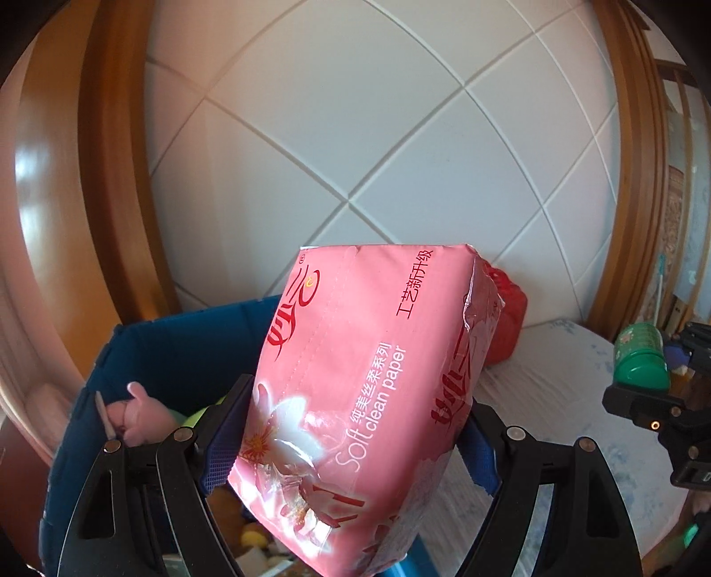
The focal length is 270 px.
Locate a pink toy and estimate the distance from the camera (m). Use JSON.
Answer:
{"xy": [138, 413], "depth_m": 0.264}

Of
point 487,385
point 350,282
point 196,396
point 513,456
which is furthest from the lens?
point 487,385

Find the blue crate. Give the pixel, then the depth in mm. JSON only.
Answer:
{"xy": [178, 346], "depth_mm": 464}

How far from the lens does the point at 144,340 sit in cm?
43.5

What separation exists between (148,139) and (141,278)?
322mm

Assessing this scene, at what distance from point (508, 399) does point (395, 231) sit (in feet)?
1.696

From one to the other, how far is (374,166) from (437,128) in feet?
0.605

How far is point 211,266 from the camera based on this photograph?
0.589 metres

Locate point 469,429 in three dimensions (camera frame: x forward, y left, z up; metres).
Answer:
(0.081, -0.041, -0.044)

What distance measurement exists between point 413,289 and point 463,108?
0.675m

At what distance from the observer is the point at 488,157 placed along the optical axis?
0.563m

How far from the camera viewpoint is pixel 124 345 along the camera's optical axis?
38.9 centimetres

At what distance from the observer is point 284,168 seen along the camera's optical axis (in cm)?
51.9

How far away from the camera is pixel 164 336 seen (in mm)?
447

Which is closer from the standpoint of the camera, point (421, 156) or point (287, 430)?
point (287, 430)

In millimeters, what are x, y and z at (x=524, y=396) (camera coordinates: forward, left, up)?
(589, -461, -248)

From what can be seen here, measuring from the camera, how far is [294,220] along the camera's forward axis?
57.7 centimetres

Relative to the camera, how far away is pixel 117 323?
443 mm

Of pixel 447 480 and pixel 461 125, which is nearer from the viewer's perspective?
pixel 447 480
